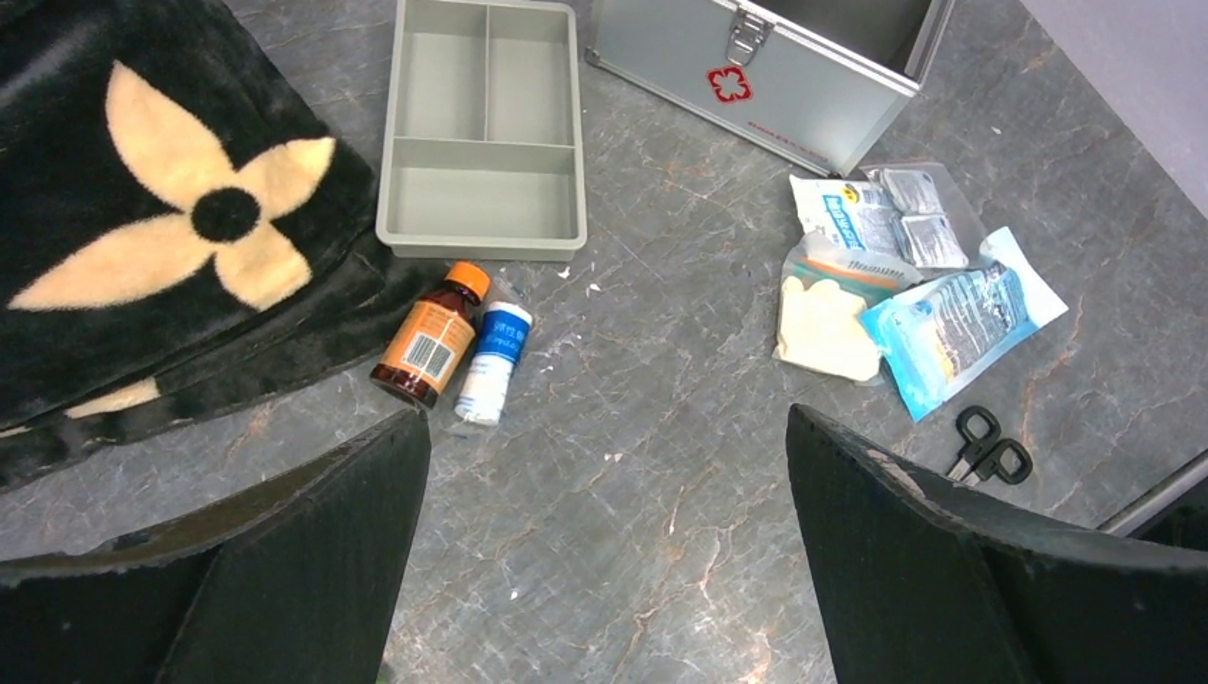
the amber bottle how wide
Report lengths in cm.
About 4 cm, judging by the image.
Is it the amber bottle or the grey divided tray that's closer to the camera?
The amber bottle, it seems.
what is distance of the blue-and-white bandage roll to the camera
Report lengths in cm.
The camera is 41 cm from the blue-and-white bandage roll.
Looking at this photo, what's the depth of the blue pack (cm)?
Around 48 cm.
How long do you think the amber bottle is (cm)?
It measures roughly 10 cm.
